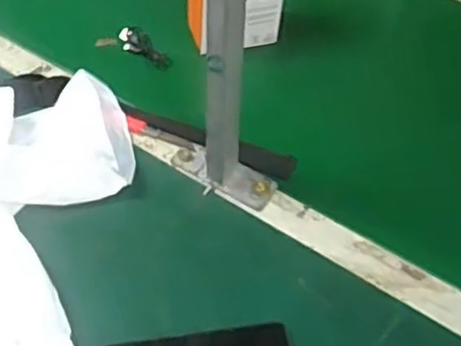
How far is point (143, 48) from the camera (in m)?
0.82
